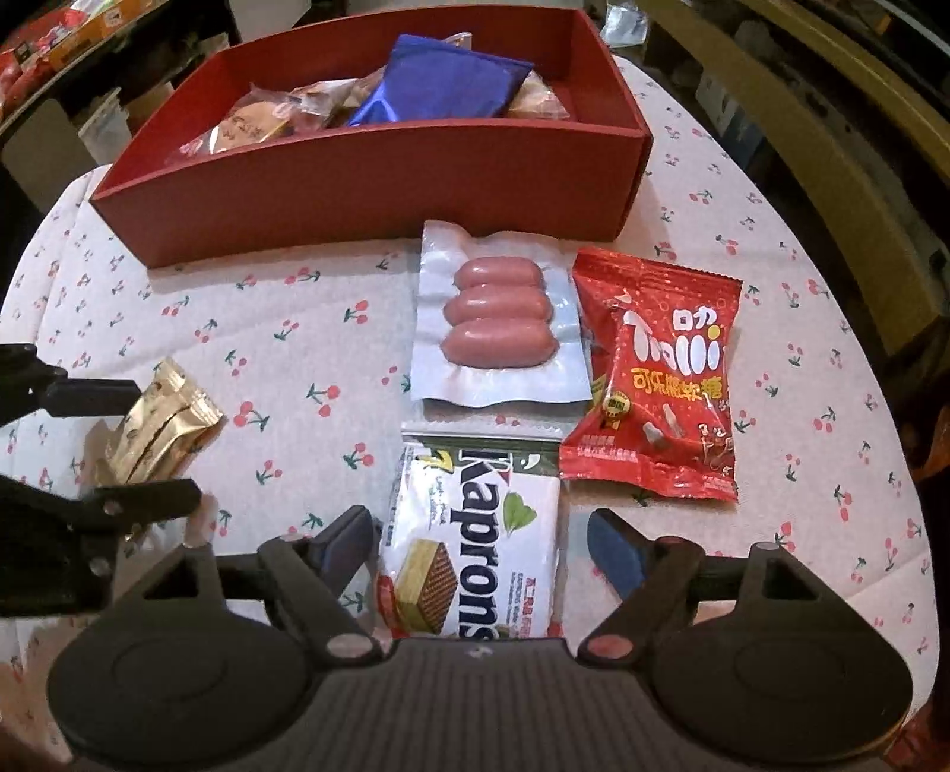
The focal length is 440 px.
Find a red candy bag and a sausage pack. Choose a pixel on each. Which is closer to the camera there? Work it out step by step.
Red candy bag: pixel (654, 430), depth ≈ 14.7 cm
Sausage pack: pixel (496, 322), depth ≈ 17.4 cm
Compare the depths: 14.7 < 17.4
Closer to the camera: red candy bag
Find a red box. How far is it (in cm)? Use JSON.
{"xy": [559, 178], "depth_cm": 16.8}
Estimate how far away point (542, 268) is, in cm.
19.1
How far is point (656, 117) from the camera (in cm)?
25.5
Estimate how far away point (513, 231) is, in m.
0.200
